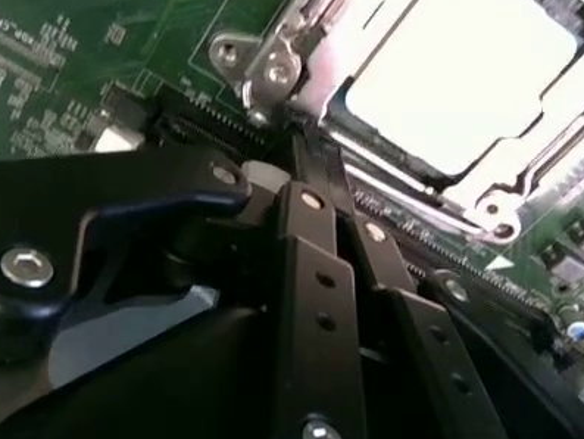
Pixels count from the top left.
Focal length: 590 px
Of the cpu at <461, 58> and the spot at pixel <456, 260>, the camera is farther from the spot at pixel <456, 260>.
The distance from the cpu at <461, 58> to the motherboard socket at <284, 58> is 1.6 inches.
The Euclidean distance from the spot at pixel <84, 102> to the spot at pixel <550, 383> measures 4.9 inches.
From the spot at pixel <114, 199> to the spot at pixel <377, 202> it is 3.6 inches.
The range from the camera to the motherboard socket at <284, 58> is 5.5 inches.
